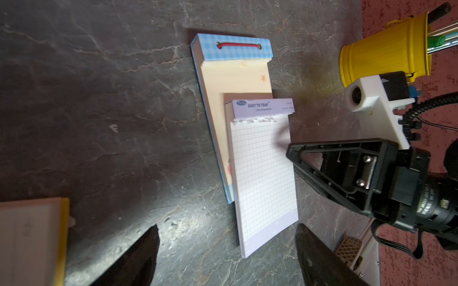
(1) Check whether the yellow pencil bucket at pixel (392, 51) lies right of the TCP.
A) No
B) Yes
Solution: B
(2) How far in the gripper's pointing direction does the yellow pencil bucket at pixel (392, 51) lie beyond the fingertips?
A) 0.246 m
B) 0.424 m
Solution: A
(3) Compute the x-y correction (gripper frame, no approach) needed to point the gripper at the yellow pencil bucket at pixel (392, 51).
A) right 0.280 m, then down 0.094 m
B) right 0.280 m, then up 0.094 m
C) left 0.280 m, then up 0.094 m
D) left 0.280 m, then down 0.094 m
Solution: B
